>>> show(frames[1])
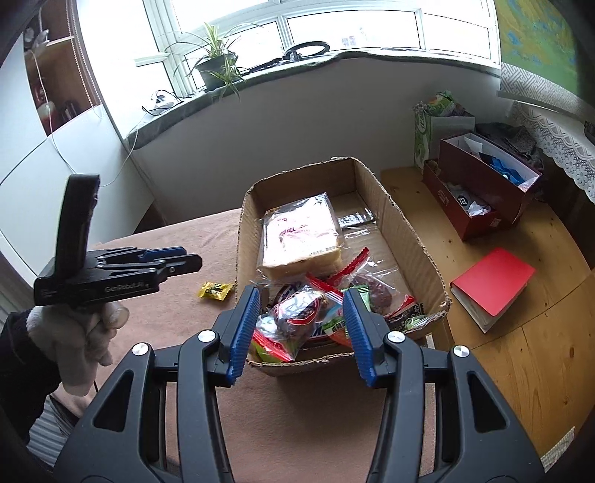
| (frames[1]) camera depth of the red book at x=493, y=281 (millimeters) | 369 |
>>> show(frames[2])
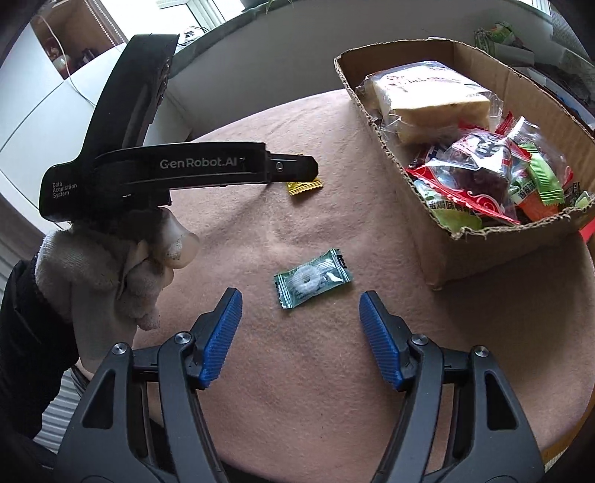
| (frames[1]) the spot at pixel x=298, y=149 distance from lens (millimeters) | 758 |
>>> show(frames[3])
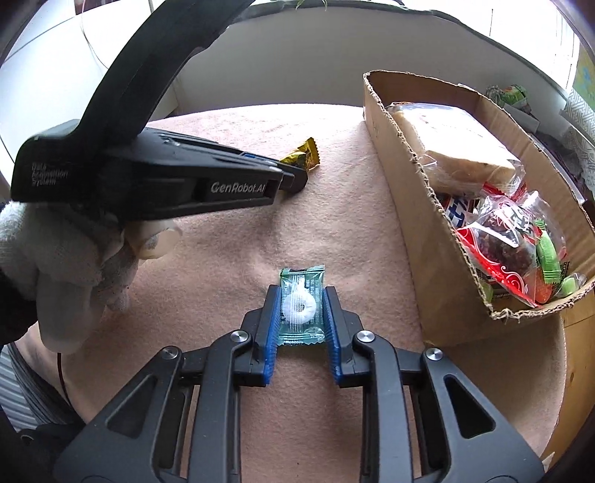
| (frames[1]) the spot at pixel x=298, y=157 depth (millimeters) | 781 |
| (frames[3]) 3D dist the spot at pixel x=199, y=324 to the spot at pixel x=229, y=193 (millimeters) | 85 |
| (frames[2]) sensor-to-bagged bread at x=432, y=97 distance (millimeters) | 117 |
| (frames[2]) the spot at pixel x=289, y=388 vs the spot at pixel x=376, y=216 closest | spot at pixel x=289, y=388 |
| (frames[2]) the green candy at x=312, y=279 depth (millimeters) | 140 |
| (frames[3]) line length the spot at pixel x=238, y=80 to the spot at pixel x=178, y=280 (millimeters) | 723 |
